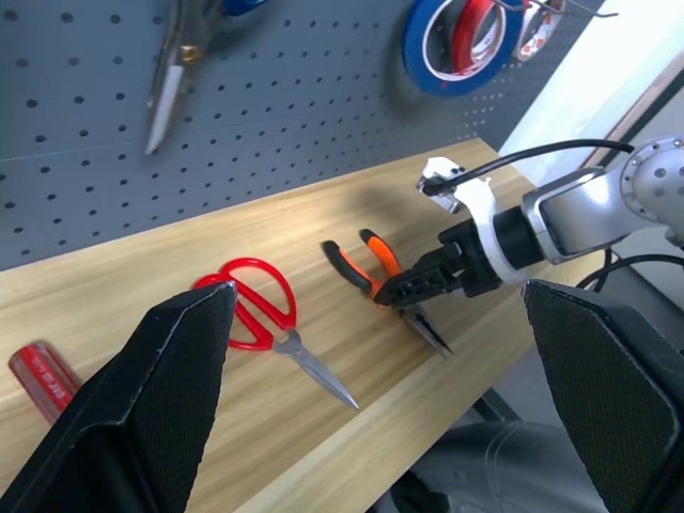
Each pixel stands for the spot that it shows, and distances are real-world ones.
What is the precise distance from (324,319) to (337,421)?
0.091 meters

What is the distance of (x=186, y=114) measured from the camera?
313 mm

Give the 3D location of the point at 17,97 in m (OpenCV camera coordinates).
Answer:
(-0.181, -0.091, 0.235)

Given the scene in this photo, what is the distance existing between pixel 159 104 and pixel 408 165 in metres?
0.367

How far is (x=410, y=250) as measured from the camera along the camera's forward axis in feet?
1.562

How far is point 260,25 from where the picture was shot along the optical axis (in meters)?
0.294

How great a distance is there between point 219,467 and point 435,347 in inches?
8.28

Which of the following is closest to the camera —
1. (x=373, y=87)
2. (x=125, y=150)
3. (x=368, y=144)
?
(x=125, y=150)

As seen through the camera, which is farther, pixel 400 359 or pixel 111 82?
pixel 400 359

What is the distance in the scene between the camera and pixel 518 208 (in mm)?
321

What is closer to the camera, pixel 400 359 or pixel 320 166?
pixel 400 359

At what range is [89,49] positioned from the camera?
0.782 feet

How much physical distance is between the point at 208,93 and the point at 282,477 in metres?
0.280

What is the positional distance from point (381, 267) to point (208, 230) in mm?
176

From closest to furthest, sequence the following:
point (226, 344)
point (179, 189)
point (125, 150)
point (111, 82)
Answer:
point (226, 344), point (111, 82), point (125, 150), point (179, 189)

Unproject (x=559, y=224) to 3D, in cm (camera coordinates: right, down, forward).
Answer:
(15.9, -2.5, 30.3)

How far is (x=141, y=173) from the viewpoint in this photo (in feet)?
1.071

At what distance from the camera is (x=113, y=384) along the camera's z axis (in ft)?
0.209

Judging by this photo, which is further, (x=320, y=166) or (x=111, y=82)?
(x=320, y=166)

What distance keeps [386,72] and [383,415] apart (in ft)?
1.066

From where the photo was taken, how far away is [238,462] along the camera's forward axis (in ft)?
0.937

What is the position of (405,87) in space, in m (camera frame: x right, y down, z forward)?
(0.073, -0.190, 0.462)

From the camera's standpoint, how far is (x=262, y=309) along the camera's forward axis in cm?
36.0
